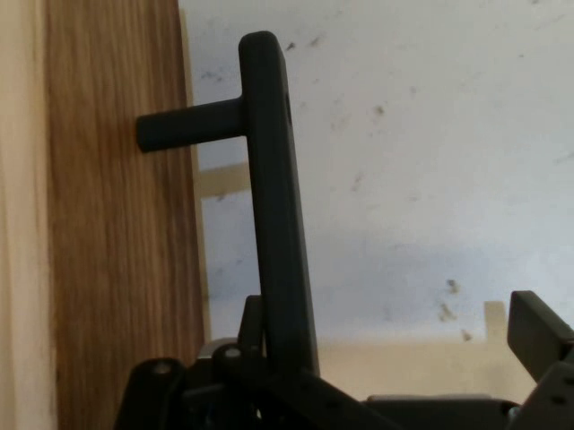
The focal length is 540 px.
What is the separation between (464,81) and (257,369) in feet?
0.577

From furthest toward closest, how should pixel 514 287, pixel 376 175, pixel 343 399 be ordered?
pixel 376 175
pixel 514 287
pixel 343 399

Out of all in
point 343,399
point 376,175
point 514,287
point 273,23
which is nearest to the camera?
point 343,399

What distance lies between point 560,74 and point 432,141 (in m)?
0.060

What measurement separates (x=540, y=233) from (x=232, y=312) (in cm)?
13.6

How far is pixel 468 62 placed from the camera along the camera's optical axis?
244 mm

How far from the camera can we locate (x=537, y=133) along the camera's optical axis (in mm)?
231

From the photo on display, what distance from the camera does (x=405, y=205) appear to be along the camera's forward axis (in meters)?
0.239

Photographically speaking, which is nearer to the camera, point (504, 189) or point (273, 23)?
point (504, 189)

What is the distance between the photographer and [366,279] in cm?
23.7

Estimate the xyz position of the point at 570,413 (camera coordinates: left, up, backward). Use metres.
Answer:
(-0.051, -0.036, -0.098)

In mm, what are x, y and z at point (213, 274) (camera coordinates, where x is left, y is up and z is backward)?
(35, -28, -255)

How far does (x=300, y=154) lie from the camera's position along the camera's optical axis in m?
0.256

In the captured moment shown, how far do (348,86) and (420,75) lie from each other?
33mm

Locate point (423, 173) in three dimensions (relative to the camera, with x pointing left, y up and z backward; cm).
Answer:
(-6.0, 1.8, -24.0)

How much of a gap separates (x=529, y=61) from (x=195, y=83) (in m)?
0.156

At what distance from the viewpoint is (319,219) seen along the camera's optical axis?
0.811 ft

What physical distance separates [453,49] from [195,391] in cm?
19.5

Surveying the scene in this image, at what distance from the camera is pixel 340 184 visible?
0.248 m

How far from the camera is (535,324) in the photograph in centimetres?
15.3

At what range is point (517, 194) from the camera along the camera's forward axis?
22.8 cm
